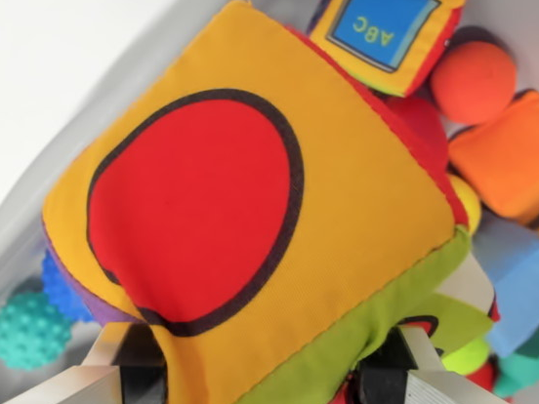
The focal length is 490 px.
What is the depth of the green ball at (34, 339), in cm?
42.4
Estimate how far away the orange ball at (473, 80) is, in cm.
36.0
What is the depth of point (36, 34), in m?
0.391
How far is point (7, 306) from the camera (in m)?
0.431
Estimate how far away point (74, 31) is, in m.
0.391
